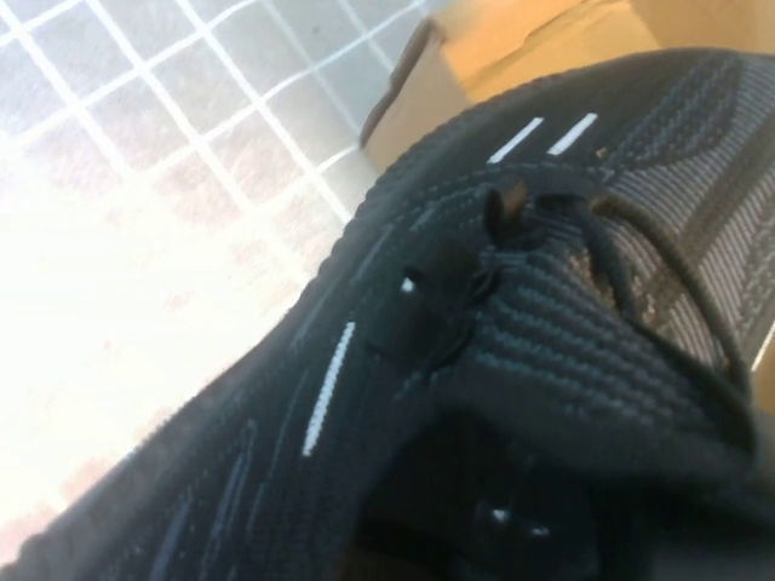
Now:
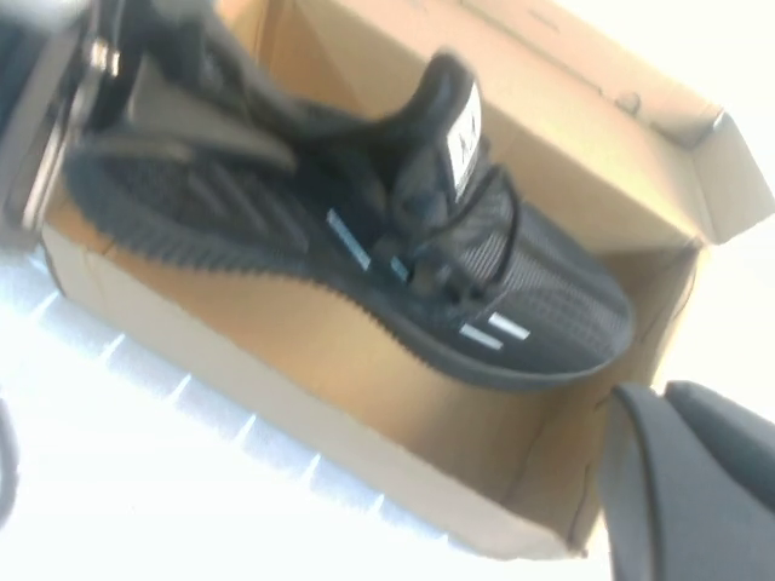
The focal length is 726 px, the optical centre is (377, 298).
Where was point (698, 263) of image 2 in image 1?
out of view
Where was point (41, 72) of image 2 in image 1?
out of view
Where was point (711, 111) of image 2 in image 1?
out of view
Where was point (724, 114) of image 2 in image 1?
out of view
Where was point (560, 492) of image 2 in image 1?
out of view
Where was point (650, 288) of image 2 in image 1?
out of view
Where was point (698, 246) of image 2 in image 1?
out of view
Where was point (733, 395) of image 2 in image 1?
out of view
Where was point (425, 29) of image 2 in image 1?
out of view
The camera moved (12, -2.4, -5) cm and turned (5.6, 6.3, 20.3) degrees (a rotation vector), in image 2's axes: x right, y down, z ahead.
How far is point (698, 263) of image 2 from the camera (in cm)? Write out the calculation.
Match in image 1: out of view, so can't triangulate
Depth ~ 42.3 cm
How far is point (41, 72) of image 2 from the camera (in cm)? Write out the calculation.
Match in image 1: out of view, so can't triangulate
Depth ~ 19.4 cm
